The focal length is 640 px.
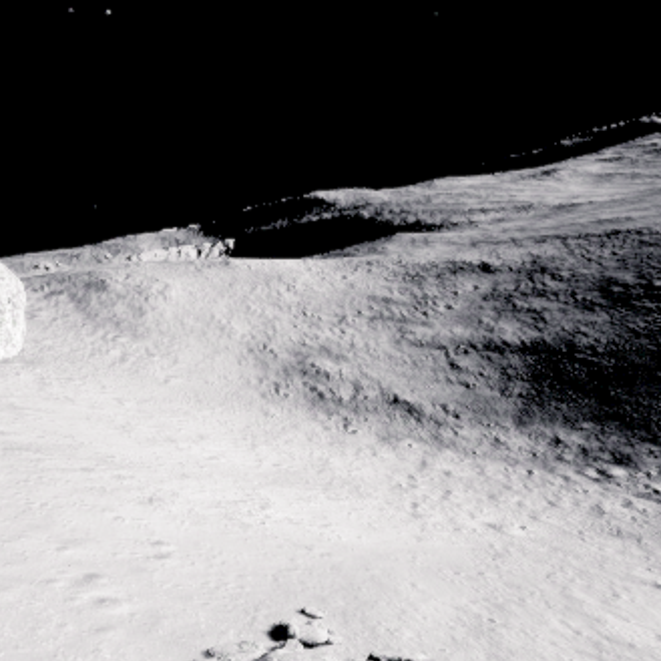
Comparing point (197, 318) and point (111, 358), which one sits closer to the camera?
point (111, 358)

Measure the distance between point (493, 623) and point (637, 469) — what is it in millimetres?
24435

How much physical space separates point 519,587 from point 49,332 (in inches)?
1882

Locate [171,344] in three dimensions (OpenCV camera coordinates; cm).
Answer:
(-1460, 95, 5936)

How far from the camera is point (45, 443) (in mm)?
24638

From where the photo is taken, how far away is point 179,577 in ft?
49.9

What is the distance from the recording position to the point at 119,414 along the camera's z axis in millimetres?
38768

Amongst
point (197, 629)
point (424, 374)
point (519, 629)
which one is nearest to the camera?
point (197, 629)

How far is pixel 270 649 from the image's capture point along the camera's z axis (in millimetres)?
12810

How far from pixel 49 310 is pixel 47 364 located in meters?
16.2

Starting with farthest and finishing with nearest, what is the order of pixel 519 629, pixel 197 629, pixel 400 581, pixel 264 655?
pixel 400 581, pixel 519 629, pixel 197 629, pixel 264 655

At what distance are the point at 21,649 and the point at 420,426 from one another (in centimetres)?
3905

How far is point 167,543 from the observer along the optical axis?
1729 cm

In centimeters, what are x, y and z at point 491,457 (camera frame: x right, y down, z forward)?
(968, 729, 4200)

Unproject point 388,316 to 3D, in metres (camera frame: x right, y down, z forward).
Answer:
(6.16, -1.97, 71.09)

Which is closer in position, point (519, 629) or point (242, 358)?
point (519, 629)

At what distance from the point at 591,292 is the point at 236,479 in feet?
170

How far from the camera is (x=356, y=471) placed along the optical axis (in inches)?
1433

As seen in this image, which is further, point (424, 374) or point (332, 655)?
point (424, 374)

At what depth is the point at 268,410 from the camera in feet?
162

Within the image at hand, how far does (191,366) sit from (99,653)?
4522 centimetres

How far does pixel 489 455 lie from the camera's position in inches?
1672

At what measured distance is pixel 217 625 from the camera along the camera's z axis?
1328cm
